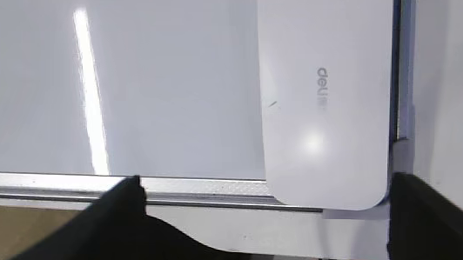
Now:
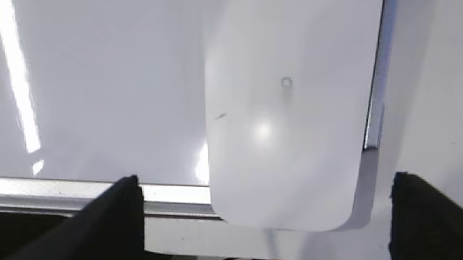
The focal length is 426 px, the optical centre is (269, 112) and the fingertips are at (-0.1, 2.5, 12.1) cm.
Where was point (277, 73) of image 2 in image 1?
[314, 67]
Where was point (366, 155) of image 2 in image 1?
[397, 144]
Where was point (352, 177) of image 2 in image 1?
[383, 161]
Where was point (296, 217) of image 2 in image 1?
[338, 196]
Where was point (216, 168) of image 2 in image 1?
[270, 150]
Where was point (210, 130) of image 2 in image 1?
[264, 117]
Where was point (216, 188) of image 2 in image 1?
[272, 172]
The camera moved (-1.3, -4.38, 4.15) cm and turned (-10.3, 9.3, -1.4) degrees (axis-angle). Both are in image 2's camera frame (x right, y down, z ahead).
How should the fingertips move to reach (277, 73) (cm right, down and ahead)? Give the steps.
In image 1: (314, 67)
Lens distortion: small
With the camera's turn undone = (314, 67) rotated by (10.3, -9.3, 1.4) degrees = (247, -12)
Parallax in y = -12 - 73 = -85 px
Pixels from centre = -12 - 112 = -124 px
Depth = (focal length × move down - pixels from centre × move ahead) / parallax = (426 × (-4.38) - (-124) × 4.15) / (-85) = (-1865.88 - (-514.6)) / (-85) = -1351.28 / (-85) = 15.9 cm
Right of the camera = (x - centre x) × depth / focal length = (277 - 269) × 15.9 / 426 = 0.3 cm
Down from the camera = (y - centre y) × depth / focal length = (73 - 112) × 15.9 / 426 = -1.5 cm
From the fingertips = (right, down, depth) - fingertips = (0.3, -1.5, 15.9) - (-0.1, 2.5, 12.1) = (0.4, -4.0, 3.8) cm
If I closed now, would that point be between the fingertips? no
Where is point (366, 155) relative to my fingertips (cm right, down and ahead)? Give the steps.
In image 1: (397, 144)
Lens distortion: small
With the camera's turn undone = (397, 144) rotated by (10.3, -9.3, 1.4) degrees = (325, 69)
Parallax in y = 69 - 155 = -86 px
Pixels from centre = 69 - 112 = -43 px
Depth = (focal length × move down - pixels from centre × move ahead) / parallax = (426 × (-4.38) - (-43) × 4.15) / (-86) = (-1865.88 - (-178.45)) / (-86) = -1687.43 / (-86) = 19.6 cm
Right of the camera = (x - centre x) × depth / focal length = (366 - 269) × 19.6 / 426 = 4.5 cm
Down from the camera = (y - centre y) × depth / focal length = (155 - 112) × 19.6 / 426 = 2.0 cm
From the fingertips = (right, down, depth) - fingertips = (4.5, 2.0, 19.6) - (-0.1, 2.5, 12.1) = (4.6, -0.5, 7.5) cm
If I closed now, would that point be between the fingertips? no
